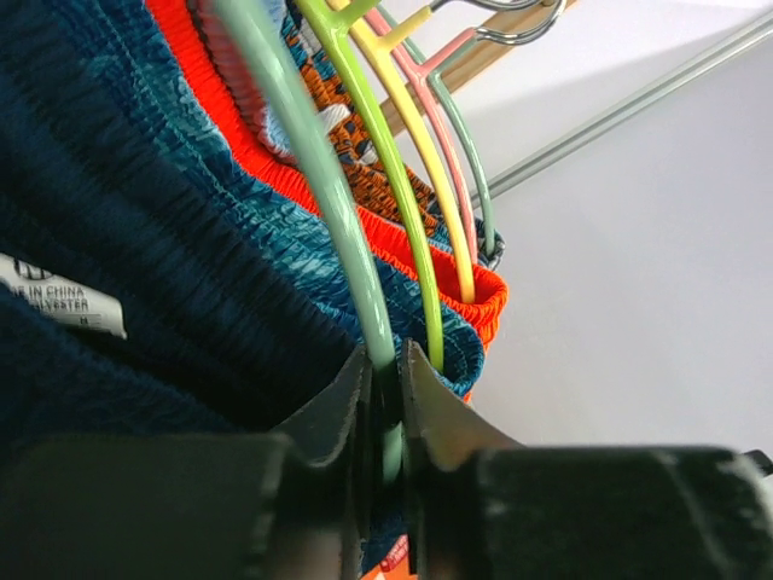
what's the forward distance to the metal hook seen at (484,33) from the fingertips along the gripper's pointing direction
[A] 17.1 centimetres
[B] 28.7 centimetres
A
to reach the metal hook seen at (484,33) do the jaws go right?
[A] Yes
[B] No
A
